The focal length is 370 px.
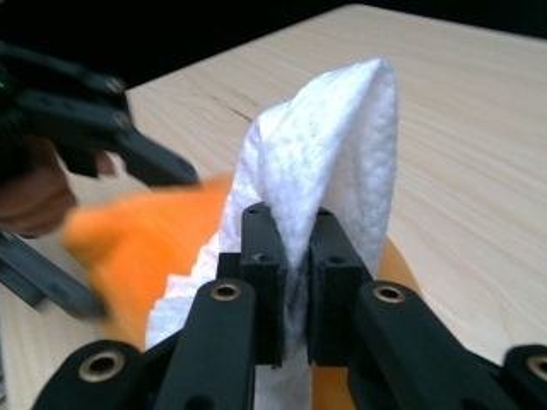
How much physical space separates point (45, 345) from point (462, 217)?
0.928 ft

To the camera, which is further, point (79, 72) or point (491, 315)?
point (491, 315)

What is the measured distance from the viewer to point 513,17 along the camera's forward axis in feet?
4.484

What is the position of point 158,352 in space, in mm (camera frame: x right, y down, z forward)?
(-20, 25, 62)

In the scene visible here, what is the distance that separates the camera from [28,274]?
0.377ft

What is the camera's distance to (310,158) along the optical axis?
0.256 feet

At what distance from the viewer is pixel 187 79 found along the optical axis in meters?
0.483

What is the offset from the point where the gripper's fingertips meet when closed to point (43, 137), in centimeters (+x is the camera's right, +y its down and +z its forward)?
(-11.2, -4.1, 5.9)

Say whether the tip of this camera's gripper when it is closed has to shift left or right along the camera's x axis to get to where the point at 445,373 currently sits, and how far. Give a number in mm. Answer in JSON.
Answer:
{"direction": "right", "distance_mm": 22}

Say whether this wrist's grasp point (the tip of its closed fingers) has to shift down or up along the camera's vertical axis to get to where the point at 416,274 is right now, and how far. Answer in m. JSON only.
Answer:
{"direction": "down", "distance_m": 0.033}

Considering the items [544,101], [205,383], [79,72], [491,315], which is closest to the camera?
[205,383]

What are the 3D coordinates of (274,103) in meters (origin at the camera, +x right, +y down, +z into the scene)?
(0.000, -0.111, 0.407)

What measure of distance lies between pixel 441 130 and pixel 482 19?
1352mm

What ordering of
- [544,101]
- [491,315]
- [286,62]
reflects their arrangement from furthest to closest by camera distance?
1. [286,62]
2. [544,101]
3. [491,315]

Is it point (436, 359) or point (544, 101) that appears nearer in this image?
point (436, 359)

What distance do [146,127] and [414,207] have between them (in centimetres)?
28.8

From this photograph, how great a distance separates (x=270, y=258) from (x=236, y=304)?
0.014 m

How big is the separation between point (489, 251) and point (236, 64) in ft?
1.275

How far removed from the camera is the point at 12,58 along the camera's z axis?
0.158m

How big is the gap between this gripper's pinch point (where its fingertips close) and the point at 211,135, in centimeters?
27.9

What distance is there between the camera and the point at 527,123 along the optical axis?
1.086 feet

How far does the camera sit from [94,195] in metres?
0.322

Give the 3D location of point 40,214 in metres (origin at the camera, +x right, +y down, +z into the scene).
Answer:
(-0.121, 0.005, 0.183)

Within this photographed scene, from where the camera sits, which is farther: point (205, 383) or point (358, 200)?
point (358, 200)

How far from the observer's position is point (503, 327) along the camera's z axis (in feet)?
0.665

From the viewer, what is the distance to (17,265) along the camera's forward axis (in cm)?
11.5

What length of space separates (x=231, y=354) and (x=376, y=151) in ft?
0.202
